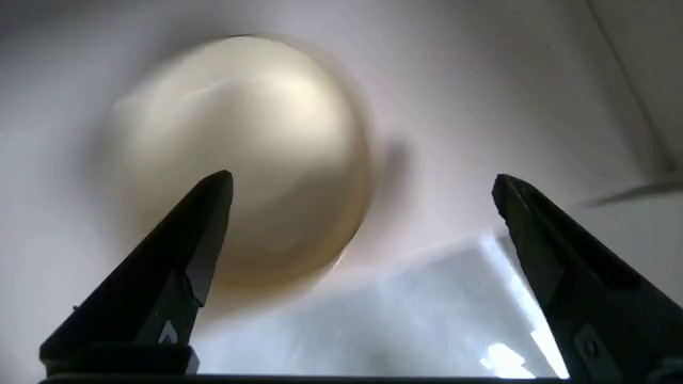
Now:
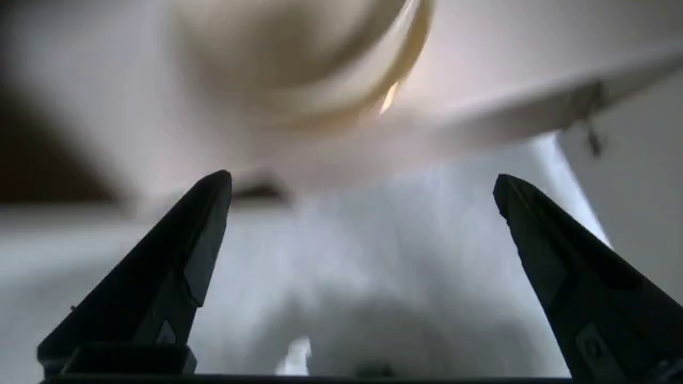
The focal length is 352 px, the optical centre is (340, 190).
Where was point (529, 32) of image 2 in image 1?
[474, 168]
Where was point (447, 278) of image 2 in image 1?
[401, 367]
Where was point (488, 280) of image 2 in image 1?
[441, 363]
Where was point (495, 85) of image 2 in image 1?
[447, 224]
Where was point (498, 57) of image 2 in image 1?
[446, 193]
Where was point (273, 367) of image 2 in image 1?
out of view
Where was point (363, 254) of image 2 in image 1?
[308, 350]
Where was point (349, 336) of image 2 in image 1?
out of view
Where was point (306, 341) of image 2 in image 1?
out of view
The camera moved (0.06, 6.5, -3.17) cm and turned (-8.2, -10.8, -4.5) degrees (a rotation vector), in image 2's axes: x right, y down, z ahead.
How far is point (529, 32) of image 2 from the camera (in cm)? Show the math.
In image 1: (474, 168)
Lens distortion: small
With the camera's turn undone = (474, 168) rotated by (8.2, 10.8, 4.5) degrees = (564, 127)
Shift in y = 127 - 32 = 95 px
Pixels from centre = 127 - 190 = -63 px
Depth = (focal length · move down - pixels from centre · move ahead) / shift = (352 · 6.5 - (-63) · (-3.17)) / 95 = (2288 - 199.71) / 95 = 2088.29 / 95 = 22.0 cm
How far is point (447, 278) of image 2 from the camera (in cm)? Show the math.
In image 1: (401, 367)
Lens distortion: small
With the camera's turn undone = (401, 367) rotated by (8.2, 10.8, 4.5) degrees = (454, 321)
Shift in y = 321 - 278 = 43 px
Pixels from centre = 321 - 190 = 131 px
Depth = (focal length · move down - pixels from centre · move ahead) / shift = (352 · 6.5 - 131 · (-3.17)) / 43 = (2288 - (-415.27)) / 43 = 2703.27 / 43 = 62.9 cm
